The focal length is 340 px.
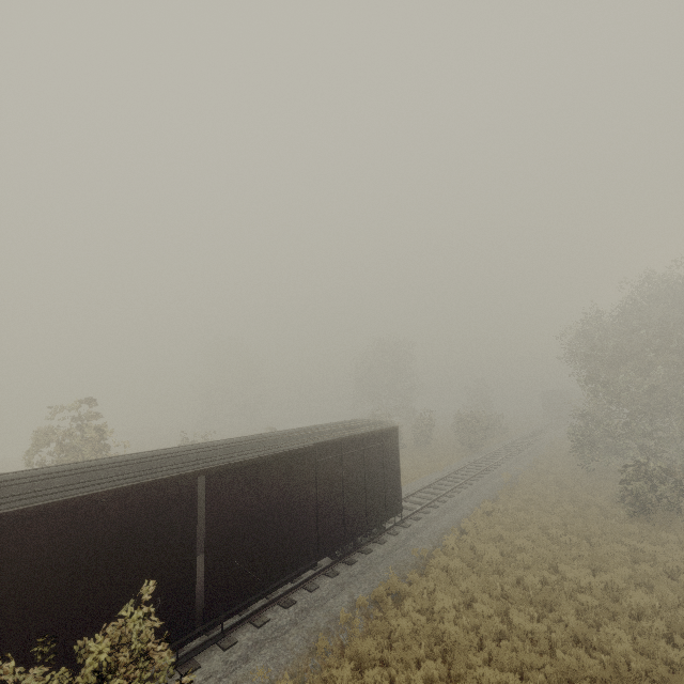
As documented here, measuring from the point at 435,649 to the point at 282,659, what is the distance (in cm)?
401

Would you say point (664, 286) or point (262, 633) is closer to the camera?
point (262, 633)

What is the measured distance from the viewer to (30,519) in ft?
19.4

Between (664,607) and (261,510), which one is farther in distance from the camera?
(664,607)

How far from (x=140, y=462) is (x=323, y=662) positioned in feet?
22.9

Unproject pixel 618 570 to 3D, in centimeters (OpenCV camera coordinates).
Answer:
(983, 812, 1217)

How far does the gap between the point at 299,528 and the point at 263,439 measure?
9.48 ft

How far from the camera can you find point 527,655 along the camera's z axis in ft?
27.6

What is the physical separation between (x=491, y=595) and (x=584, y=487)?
14.9 meters

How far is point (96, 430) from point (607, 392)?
28824 mm

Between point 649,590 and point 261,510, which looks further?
point 649,590

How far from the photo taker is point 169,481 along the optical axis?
7555 mm

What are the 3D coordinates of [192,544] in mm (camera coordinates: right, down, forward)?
(-3455, 4694, 7926)

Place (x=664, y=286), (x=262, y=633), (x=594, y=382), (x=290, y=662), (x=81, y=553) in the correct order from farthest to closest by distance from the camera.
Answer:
(x=664, y=286) > (x=594, y=382) > (x=262, y=633) > (x=290, y=662) > (x=81, y=553)

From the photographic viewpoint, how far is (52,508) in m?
6.02

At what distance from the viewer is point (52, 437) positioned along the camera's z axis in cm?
1582

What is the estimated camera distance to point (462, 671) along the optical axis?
8.46 meters

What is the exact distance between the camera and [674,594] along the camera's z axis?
10906 mm

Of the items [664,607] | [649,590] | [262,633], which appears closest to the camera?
[262,633]
